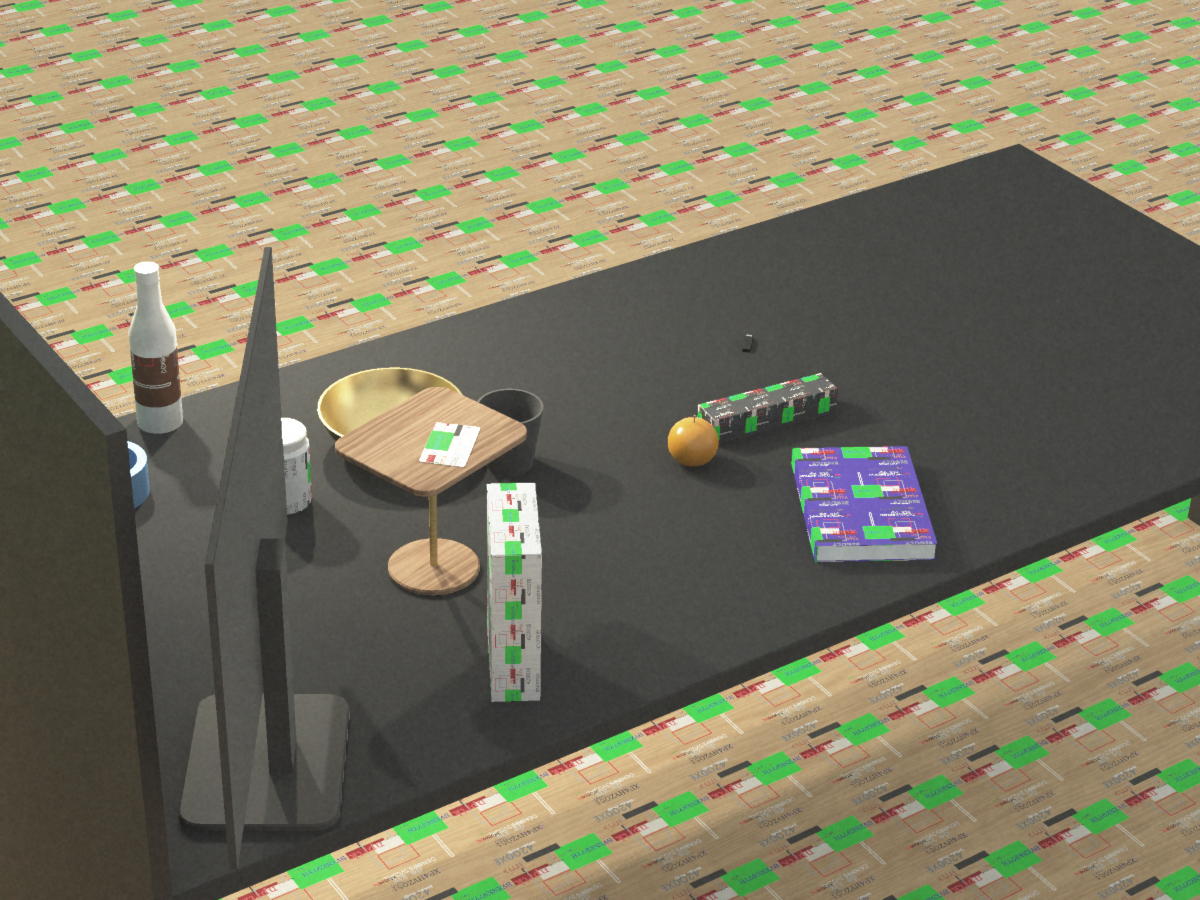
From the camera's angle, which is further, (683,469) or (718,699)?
(718,699)

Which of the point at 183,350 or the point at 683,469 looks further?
the point at 183,350

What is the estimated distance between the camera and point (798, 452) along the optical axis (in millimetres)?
3168

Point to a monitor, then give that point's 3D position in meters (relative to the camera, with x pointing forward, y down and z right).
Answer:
(258, 636), at (2.540, 0.193, -0.353)

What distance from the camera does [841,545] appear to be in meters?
2.996

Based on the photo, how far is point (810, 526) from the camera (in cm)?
303.8

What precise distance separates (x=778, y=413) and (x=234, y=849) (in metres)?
1.156

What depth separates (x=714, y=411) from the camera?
10.558 ft

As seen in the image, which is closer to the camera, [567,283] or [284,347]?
[567,283]

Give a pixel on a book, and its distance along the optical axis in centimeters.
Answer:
[863,504], 307.2 centimeters

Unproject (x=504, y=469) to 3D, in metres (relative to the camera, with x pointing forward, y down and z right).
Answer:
(3.144, 0.025, -0.122)

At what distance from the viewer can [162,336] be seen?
3.145 meters

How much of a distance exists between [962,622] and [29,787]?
1.968 m

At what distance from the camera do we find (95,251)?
5.308 meters

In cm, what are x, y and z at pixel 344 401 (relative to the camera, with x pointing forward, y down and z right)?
(322.4, -6.4, -33.5)

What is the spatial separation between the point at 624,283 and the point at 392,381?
0.477 m

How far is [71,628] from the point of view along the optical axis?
2.431m

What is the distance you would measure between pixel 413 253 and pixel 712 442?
228.8 centimetres

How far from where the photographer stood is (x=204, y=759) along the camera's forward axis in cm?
265.8
